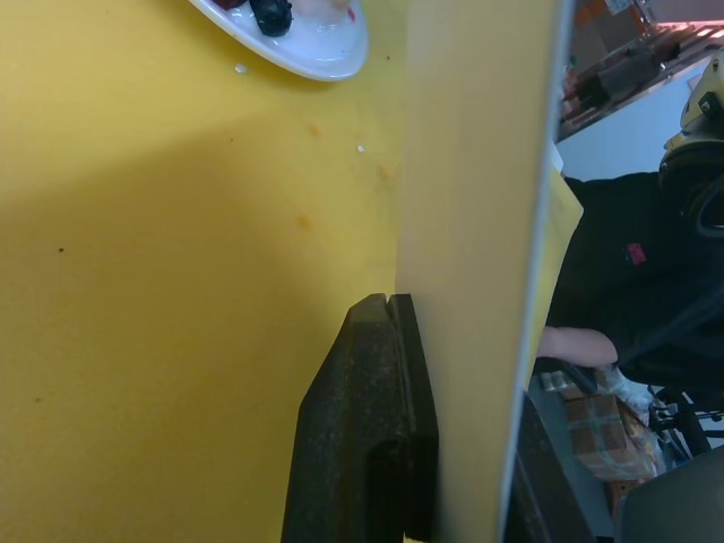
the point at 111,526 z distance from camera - 7.9 centimetres
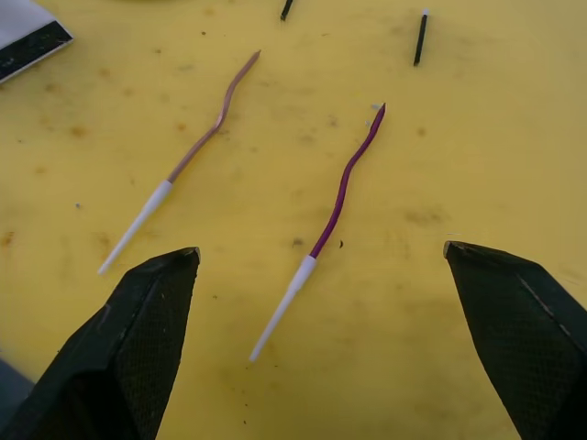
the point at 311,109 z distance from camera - 18.9 centimetres
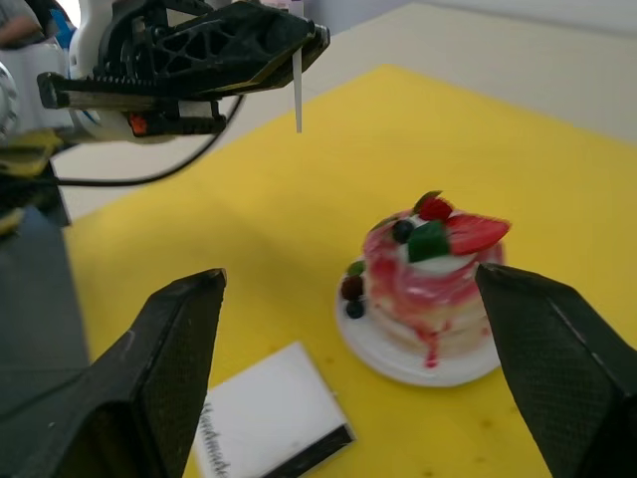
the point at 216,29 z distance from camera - 14.3 centimetres
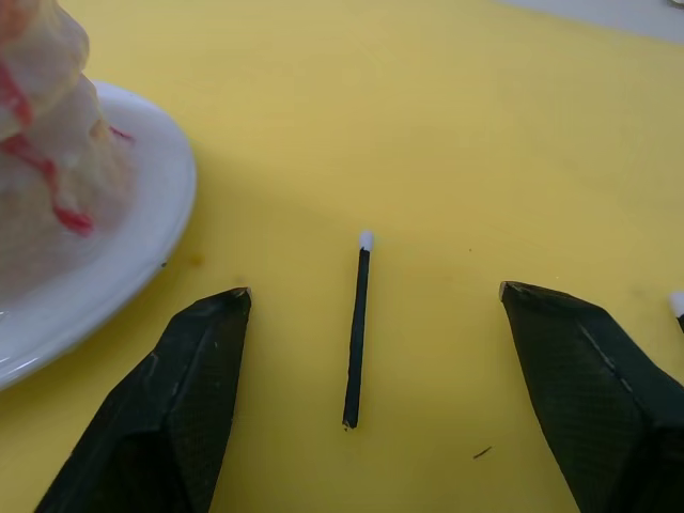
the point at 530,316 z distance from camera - 8.9 centimetres
